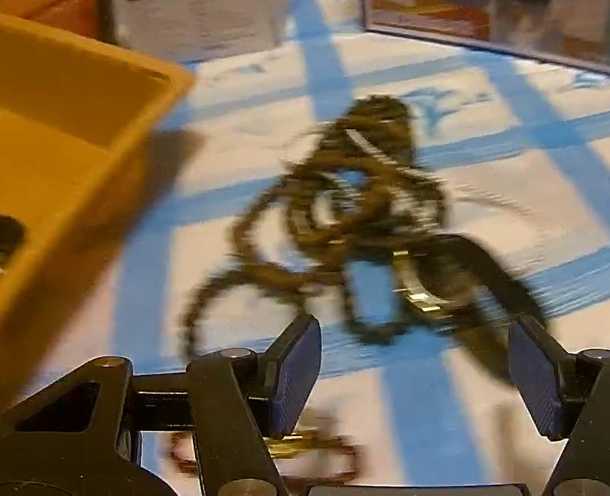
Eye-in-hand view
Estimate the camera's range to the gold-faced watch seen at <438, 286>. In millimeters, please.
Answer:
About 229 mm.
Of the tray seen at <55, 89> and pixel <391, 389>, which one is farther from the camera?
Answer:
The tray seen at <55, 89>.
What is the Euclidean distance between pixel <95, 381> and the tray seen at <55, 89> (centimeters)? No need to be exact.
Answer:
About 33 cm.
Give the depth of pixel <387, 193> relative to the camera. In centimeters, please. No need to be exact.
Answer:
About 26 cm.
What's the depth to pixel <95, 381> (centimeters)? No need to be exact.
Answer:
About 9 cm.
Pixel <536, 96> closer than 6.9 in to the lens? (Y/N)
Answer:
N.
